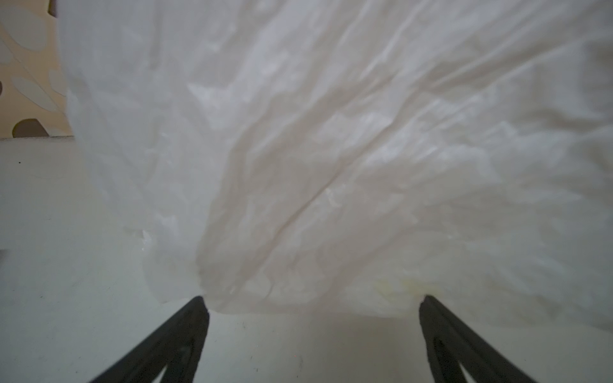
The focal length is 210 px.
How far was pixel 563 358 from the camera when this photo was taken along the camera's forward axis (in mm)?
157

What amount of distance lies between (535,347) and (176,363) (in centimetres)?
24.2

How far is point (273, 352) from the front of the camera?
6.68 inches

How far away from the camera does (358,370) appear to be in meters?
0.159

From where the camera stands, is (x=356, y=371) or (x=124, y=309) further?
(x=124, y=309)

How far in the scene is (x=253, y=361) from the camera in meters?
0.166

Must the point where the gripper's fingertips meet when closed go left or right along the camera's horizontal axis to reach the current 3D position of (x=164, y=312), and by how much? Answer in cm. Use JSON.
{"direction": "left", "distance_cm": 13.3}

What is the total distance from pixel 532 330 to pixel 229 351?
240mm

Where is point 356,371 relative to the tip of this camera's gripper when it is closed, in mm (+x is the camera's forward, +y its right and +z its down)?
(64, 33, 78)

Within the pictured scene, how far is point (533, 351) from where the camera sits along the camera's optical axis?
6.36 inches

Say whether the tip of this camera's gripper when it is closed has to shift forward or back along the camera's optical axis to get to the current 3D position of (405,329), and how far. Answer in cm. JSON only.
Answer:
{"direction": "forward", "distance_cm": 8.2}

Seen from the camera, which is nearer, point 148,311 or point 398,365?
point 398,365

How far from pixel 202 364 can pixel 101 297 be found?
128 millimetres

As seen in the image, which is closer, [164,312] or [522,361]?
[522,361]

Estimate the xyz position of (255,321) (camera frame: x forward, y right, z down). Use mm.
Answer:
(186, -49, 110)

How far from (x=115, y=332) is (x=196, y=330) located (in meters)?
0.169

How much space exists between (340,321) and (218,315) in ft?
0.353

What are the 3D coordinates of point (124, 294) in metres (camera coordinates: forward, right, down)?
(0.208, -0.183, 0.099)

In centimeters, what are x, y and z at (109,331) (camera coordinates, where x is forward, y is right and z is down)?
(18.5, -17.6, 11.8)

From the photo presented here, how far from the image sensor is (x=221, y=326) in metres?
0.184

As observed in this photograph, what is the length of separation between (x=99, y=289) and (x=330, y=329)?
23.0 centimetres

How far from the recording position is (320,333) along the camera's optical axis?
6.98 inches

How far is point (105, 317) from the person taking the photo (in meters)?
0.194

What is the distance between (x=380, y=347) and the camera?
0.169 metres

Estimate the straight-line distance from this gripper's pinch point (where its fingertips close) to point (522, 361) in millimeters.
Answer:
181
